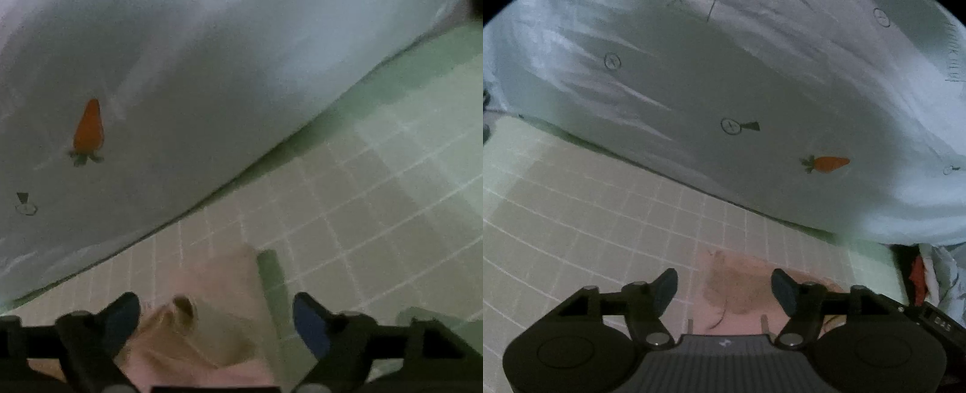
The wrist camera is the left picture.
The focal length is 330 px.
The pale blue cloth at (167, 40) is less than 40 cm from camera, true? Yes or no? Yes.
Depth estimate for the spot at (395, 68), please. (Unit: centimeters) Depth: 33.8 cm.
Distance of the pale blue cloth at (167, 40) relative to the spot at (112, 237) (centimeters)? Straight line: 24.4 cm.
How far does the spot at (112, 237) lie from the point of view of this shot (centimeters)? Approximately 37.3 cm.
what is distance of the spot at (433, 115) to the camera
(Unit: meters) The spot at (433, 115) sits about 0.269 m away.
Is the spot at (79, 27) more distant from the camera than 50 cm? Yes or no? No.
